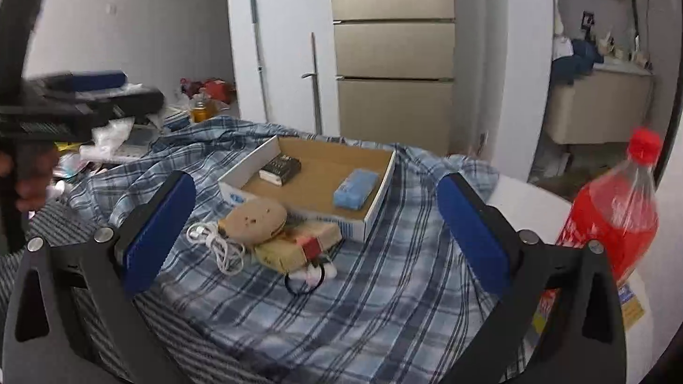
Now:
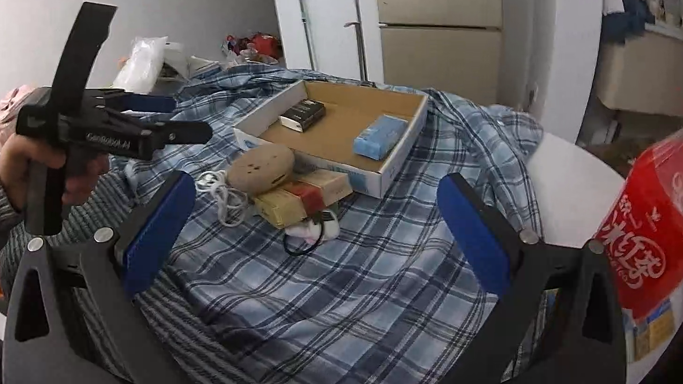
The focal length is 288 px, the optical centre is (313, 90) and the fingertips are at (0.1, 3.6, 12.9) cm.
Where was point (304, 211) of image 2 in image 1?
[304, 256]
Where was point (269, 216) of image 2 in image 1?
[272, 263]
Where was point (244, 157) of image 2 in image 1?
[238, 211]
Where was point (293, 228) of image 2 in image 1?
[296, 272]
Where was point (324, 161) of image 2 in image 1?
[311, 212]
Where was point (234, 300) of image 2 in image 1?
[256, 340]
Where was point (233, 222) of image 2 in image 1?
[233, 271]
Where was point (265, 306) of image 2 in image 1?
[286, 340]
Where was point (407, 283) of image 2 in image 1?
[402, 307]
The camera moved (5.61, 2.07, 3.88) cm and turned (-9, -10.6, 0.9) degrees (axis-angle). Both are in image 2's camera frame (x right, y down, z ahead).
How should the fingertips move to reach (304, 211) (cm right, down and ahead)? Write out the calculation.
In image 1: (304, 256)
Lens distortion: large, but it has little effect on this depth
With the camera's turn undone = (304, 256) rotated by (9, 10.6, -0.9) degrees = (359, 201)
Disparity in x = 359 - 304 = 55 px
Pixels from centre = 359 - 313 = 46 px
Depth = (focal length · move right - pixels from centre · move ahead) / disparity = (288 · 5.61 - 46 · 3.88) / 55 = (1615.68 - 178.48) / 55 = 1437.2 / 55 = 26.1 cm
Right of the camera ≈ -0.9 cm
Down from the camera ≈ 11.7 cm
Offset = (right, down, depth) - fingertips = (-0.9, 11.7, 26.1) - (0.1, 3.6, 12.9) = (-1.0, 8.1, 13.2) cm
Is that point where the fingertips would close? no
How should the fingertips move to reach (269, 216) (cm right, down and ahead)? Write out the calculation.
In image 1: (272, 263)
Lens distortion: large, but it has little effect on this depth
With the camera's turn undone = (272, 263) rotated by (9, 10.6, -0.9) degrees = (329, 205)
Disparity in x = 329 - 269 = 60 px
Pixels from centre = 329 - 313 = 16 px
Depth = (focal length · move right - pixels from centre · move ahead) / disparity = (288 · 5.61 - 16 · 3.88) / 60 = (1615.68 - 62.08) / 60 = 1553.6 / 60 = 25.9 cm
Right of the camera ≈ -4.3 cm
Down from the camera ≈ 12.3 cm
Offset = (right, down, depth) - fingertips = (-4.3, 12.3, 25.9) - (0.1, 3.6, 12.9) = (-4.4, 8.7, 13.0) cm
Is that point where the fingertips would close? no
